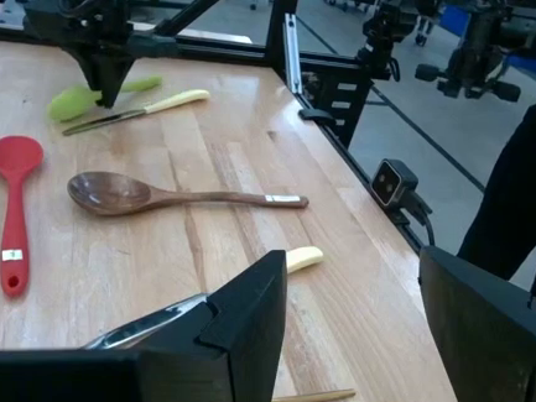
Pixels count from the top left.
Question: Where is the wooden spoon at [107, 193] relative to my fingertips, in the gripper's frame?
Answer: 19.9 cm to the left; 7.0 cm down; 24.4 cm forward

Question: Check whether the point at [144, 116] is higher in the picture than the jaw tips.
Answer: yes

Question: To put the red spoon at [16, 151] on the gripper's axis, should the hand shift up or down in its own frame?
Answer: down

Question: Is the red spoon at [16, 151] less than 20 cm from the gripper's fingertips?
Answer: no

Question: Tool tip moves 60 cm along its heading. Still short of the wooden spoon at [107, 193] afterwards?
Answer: no

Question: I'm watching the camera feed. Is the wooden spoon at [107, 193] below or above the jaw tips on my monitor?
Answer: above

